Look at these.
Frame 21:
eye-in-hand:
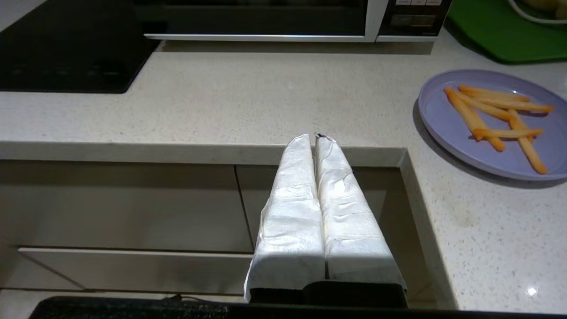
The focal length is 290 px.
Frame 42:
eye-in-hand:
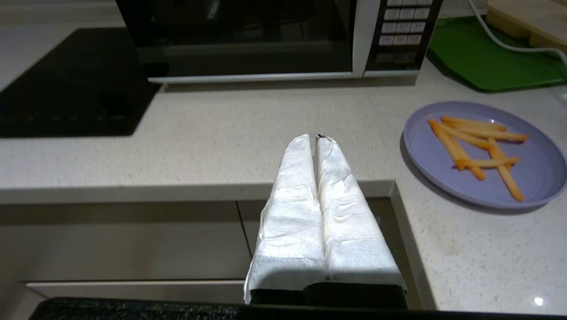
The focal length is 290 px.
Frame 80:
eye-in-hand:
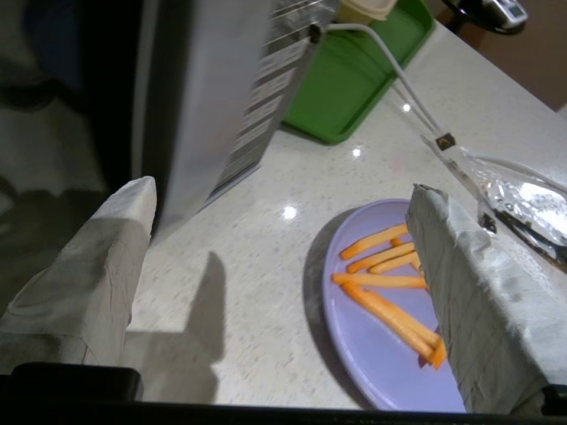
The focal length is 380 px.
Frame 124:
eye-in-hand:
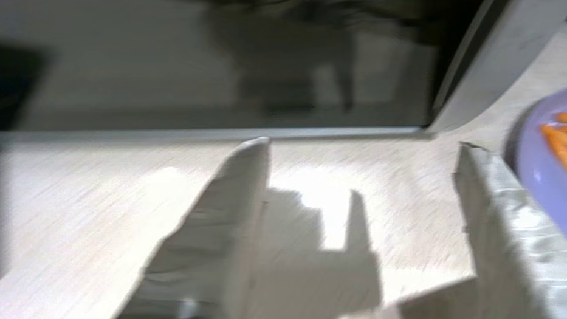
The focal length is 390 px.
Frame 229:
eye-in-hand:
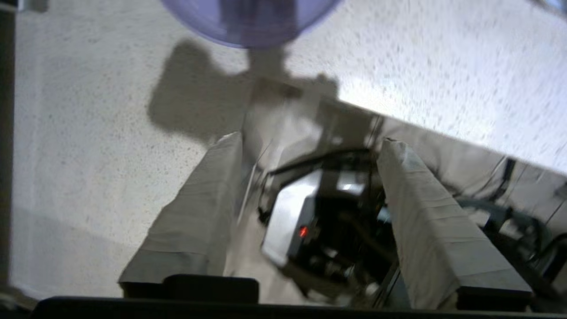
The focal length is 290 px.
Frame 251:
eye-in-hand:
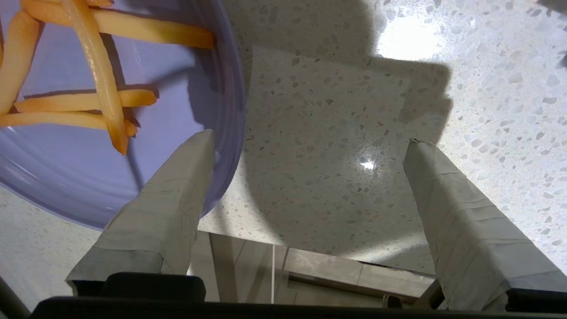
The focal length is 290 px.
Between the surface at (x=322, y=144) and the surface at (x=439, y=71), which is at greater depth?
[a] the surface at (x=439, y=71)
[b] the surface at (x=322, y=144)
[b] the surface at (x=322, y=144)

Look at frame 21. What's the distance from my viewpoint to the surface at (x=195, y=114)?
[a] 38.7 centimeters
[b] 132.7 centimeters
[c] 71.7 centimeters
[a] 38.7 centimeters

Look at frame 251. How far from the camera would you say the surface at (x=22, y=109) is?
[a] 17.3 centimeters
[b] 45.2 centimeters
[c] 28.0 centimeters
[a] 17.3 centimeters

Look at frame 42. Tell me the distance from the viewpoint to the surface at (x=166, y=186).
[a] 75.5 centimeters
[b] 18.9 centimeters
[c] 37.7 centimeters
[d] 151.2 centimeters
[c] 37.7 centimeters

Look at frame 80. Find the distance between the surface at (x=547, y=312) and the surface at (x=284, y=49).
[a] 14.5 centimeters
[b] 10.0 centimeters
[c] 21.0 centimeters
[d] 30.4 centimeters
[a] 14.5 centimeters

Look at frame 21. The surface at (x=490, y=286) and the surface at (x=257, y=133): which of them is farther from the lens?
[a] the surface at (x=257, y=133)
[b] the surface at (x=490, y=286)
[a] the surface at (x=257, y=133)

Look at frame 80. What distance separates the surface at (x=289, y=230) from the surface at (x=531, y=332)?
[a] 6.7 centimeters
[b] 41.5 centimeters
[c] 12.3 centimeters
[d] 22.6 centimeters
[d] 22.6 centimeters

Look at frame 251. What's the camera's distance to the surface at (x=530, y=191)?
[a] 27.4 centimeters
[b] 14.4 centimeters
[b] 14.4 centimeters

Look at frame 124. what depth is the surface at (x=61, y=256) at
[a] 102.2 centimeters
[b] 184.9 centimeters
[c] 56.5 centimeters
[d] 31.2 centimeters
[d] 31.2 centimeters

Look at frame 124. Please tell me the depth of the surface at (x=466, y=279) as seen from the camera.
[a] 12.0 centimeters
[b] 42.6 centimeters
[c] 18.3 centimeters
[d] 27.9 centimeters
[d] 27.9 centimeters

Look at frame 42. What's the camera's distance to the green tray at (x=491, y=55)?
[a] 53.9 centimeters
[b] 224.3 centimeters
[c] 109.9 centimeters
[a] 53.9 centimeters

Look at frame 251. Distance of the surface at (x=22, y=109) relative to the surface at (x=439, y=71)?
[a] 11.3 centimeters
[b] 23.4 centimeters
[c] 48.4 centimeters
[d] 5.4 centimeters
[b] 23.4 centimeters

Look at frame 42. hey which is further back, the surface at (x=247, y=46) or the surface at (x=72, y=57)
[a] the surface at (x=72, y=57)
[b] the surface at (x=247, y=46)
[a] the surface at (x=72, y=57)

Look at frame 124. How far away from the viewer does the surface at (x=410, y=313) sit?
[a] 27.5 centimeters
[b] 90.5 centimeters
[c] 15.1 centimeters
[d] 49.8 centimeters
[a] 27.5 centimeters

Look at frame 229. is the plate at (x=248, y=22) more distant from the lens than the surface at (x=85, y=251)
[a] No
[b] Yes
[a] No

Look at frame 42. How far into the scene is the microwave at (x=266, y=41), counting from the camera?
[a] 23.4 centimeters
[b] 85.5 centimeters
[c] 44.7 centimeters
[c] 44.7 centimeters

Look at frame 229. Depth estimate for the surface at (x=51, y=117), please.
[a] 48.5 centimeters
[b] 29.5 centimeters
[b] 29.5 centimeters

